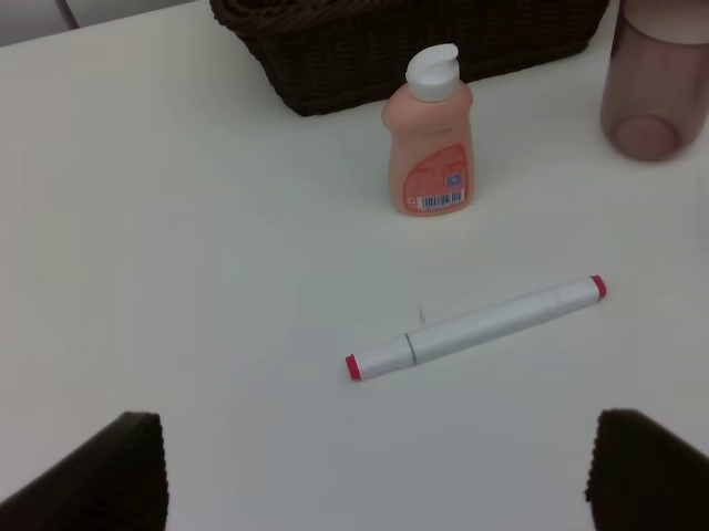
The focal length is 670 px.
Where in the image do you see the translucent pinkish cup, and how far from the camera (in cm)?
[653,90], 40.6 cm

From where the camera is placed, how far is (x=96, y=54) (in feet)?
1.88

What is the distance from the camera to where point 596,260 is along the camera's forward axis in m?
0.42

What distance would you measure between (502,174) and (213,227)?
20.1cm

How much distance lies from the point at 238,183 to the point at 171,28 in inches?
7.77

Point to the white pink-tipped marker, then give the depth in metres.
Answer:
[476, 325], 0.385 metres

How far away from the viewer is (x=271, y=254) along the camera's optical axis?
1.442ft

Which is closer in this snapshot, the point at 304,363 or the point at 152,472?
the point at 152,472

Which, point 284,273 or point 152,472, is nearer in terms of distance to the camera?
point 152,472

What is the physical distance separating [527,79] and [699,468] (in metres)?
0.47

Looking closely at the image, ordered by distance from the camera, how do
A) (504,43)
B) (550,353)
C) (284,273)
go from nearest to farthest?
(550,353), (284,273), (504,43)

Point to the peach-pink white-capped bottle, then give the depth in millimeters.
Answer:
(431,145), 396 millimeters

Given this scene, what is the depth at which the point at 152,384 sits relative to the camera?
0.39 m

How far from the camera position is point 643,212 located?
1.427ft

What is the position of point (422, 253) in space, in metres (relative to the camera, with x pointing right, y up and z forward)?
(0.044, 0.005, 0.430)

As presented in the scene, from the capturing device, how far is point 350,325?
1.328 feet

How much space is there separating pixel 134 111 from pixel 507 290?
0.32 m

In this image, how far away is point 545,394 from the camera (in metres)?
0.37

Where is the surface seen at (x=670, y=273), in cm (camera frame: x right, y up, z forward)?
(19.0, -0.7, 40.7)

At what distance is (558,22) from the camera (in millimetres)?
488
